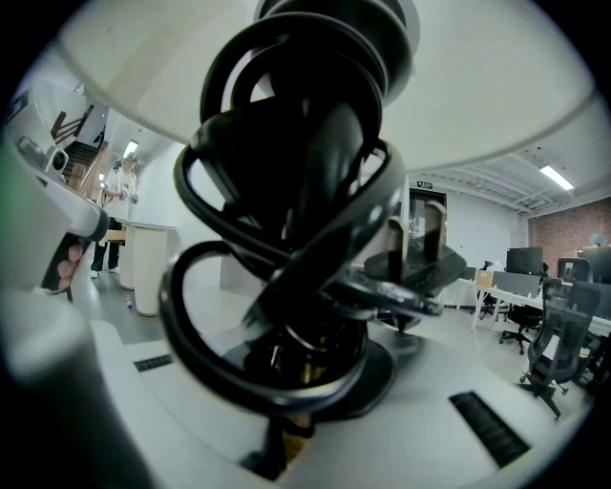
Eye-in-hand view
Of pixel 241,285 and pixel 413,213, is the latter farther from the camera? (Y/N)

Y

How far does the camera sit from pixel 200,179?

Estimated at 829 millimetres.

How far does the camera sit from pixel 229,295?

Roughly 552 millimetres from the viewpoint.

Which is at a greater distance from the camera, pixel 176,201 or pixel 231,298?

It's pixel 176,201.

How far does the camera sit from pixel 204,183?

The camera is 811 millimetres from pixel 204,183.

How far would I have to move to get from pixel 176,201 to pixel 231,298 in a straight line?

They're about 1026 millimetres apart.

